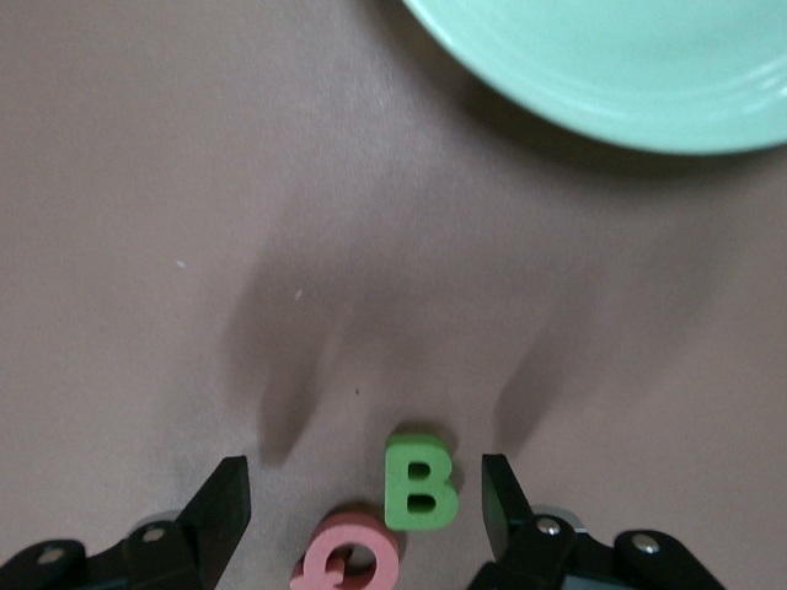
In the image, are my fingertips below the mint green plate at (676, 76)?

yes

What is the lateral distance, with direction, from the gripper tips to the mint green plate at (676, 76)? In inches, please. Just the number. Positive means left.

-3.7

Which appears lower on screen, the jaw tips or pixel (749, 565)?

pixel (749, 565)

